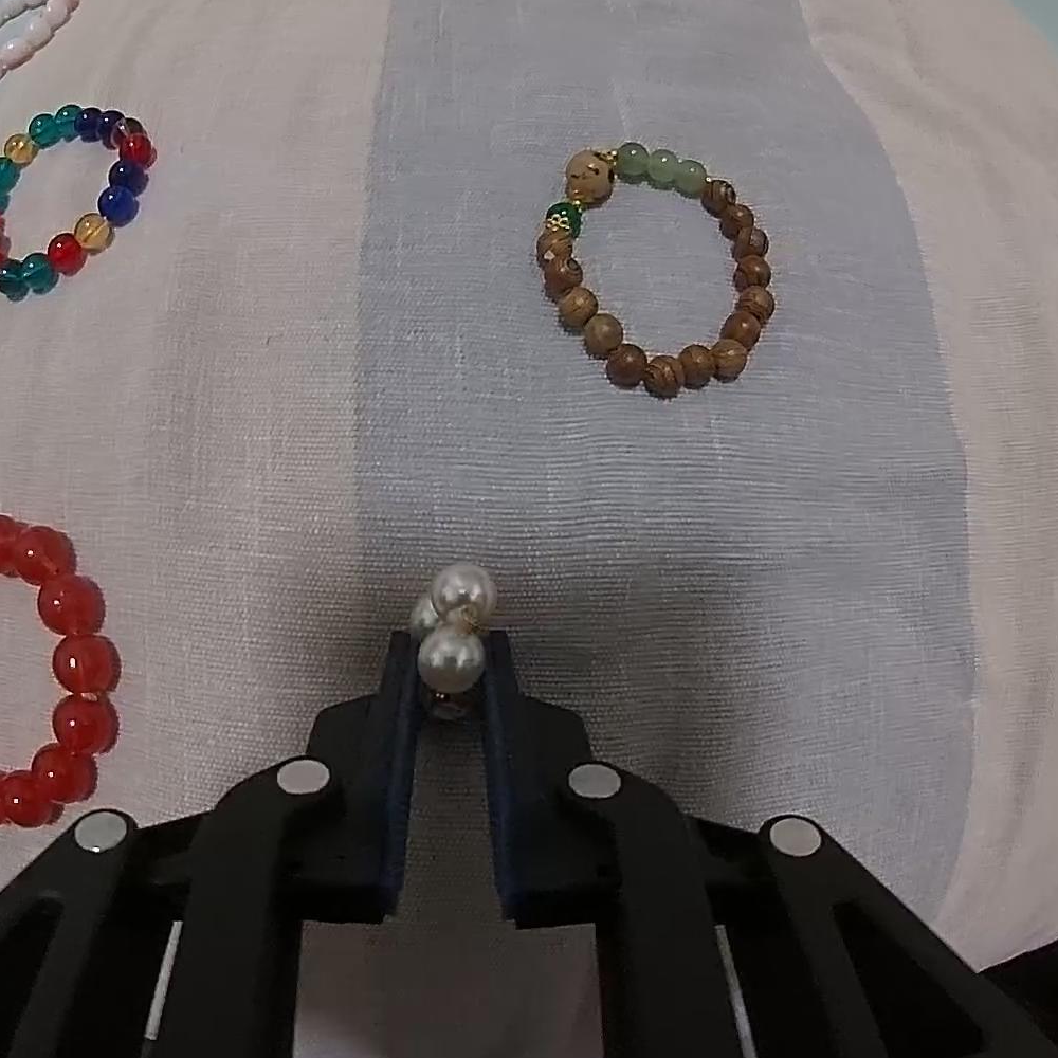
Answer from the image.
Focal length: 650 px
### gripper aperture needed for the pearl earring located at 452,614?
approx. 0.014 m

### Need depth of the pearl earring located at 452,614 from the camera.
approx. 0.117 m

